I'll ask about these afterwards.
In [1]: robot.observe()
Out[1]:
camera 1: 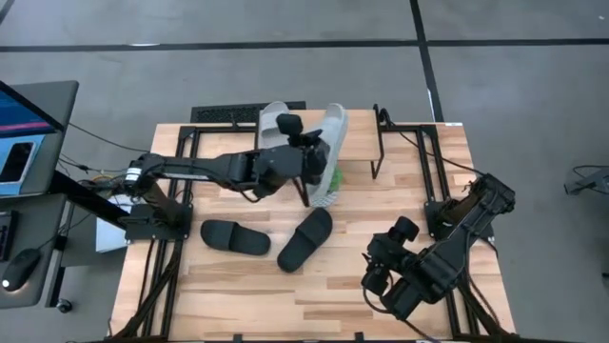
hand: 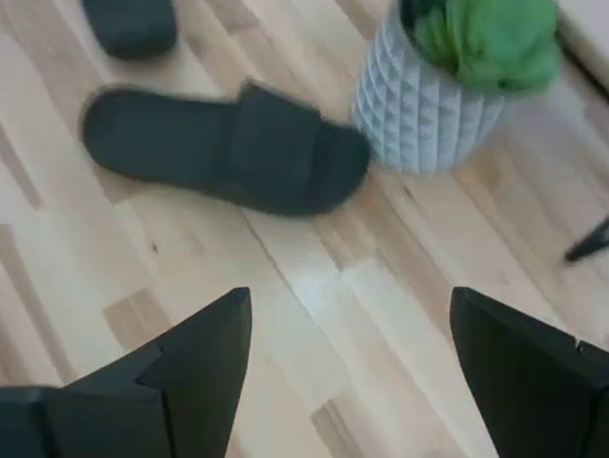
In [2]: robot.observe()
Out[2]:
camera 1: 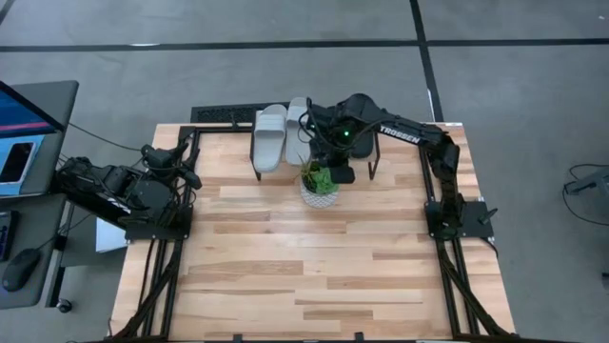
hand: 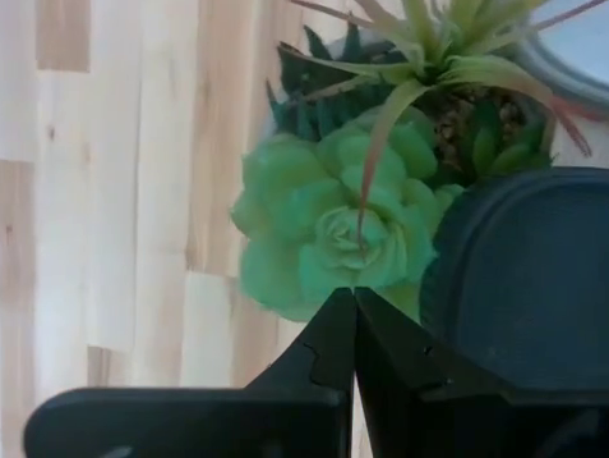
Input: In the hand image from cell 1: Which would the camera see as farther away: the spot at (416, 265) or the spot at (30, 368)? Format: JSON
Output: {"value": "spot at (416, 265)"}
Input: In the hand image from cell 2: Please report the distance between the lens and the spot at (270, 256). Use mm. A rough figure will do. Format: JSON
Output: {"value_mm": 158}
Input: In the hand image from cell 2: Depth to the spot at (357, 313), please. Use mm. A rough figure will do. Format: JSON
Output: {"value_mm": 88}
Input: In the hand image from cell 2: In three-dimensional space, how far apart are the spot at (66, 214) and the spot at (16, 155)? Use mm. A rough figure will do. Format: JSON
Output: {"value_mm": 64}
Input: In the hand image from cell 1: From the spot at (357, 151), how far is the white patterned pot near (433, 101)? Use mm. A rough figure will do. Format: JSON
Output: {"value_mm": 84}
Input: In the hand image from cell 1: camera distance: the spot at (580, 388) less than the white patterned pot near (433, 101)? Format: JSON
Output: {"value": true}
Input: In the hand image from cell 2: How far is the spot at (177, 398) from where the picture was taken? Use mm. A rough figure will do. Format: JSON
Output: {"value_mm": 35}
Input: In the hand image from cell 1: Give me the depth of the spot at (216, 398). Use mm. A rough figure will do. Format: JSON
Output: {"value_mm": 79}
